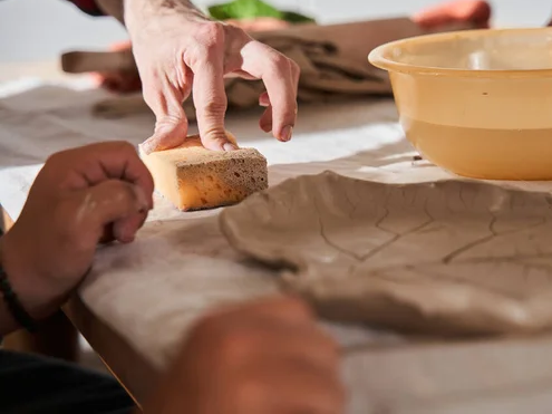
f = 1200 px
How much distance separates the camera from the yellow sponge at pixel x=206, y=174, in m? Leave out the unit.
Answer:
0.902
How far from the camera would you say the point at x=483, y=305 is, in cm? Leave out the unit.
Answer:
66.9
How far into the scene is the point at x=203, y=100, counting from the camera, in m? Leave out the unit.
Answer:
0.978
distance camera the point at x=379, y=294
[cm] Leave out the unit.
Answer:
67.8
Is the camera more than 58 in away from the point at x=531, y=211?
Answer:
No.
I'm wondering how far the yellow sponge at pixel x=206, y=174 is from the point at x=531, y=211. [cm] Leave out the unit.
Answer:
24.8
